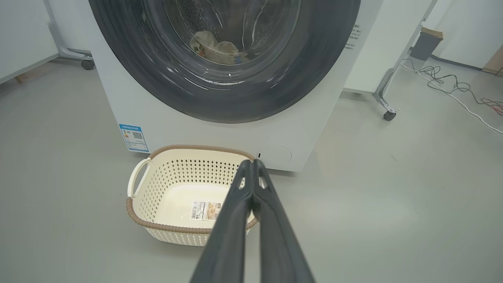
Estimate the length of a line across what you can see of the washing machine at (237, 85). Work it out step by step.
Physical size ≈ 58.8 cm
Edge pixels: (103, 85), (343, 85)
Size in the image = 343 - 103 = 240 px
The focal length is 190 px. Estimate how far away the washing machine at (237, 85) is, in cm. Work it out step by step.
Depth = focal length * physical size / size in the image = 190 * 58.8 / 240 = 46.5 cm
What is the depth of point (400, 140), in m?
0.955
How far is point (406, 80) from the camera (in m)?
1.726
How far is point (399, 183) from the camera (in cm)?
72.9
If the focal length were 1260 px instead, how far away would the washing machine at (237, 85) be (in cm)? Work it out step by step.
Depth = focal length * physical size / size in the image = 1260 * 58.8 / 240 = 308.7 cm
